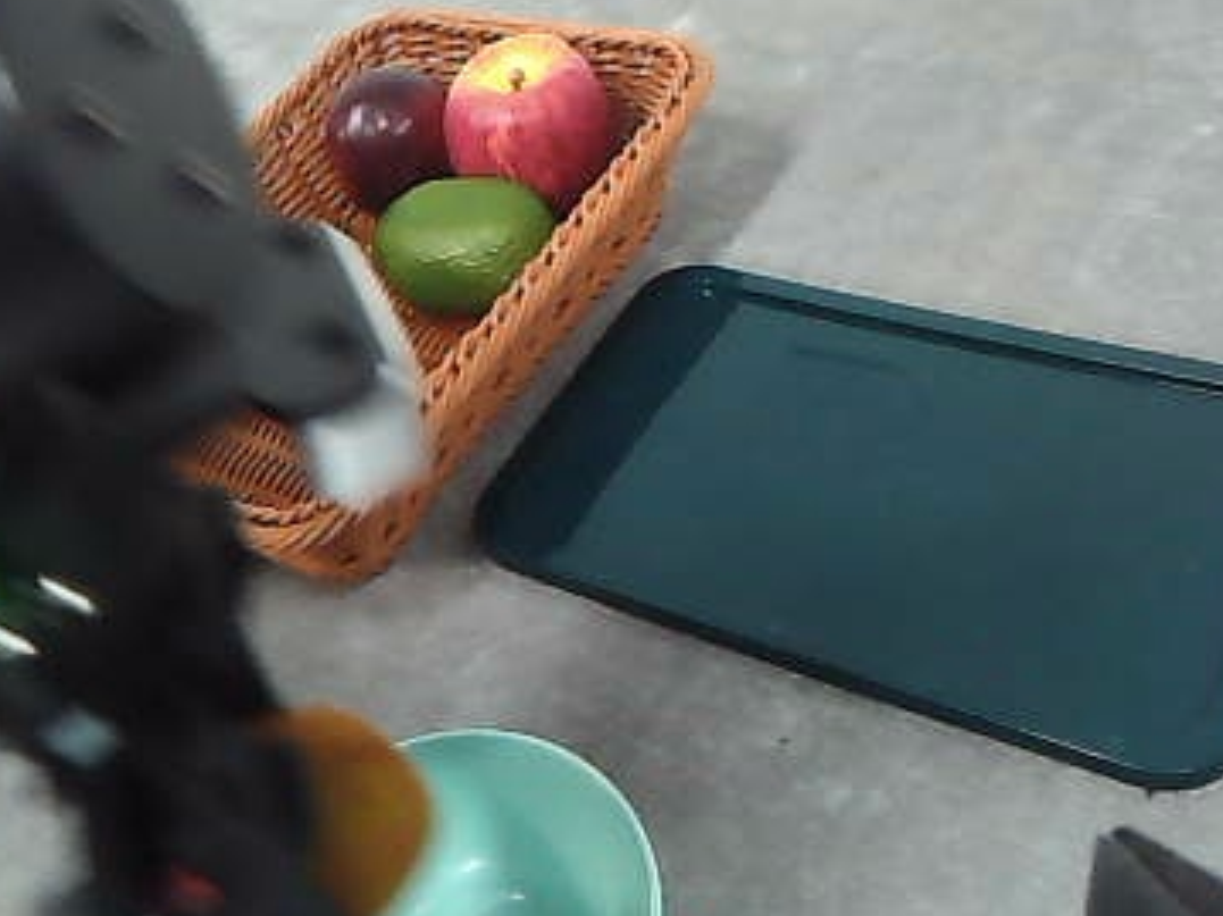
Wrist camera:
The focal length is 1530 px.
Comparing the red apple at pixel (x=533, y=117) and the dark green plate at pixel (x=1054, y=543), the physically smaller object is the red apple.
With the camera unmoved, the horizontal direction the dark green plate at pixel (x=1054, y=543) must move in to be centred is left.
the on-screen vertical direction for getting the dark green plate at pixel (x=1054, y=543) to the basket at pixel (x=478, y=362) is up
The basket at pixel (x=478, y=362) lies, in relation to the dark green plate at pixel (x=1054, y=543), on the left side of it in the image.
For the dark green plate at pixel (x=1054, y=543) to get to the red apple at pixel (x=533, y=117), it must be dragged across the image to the left.
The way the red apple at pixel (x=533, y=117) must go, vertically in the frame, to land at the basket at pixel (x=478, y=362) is down.
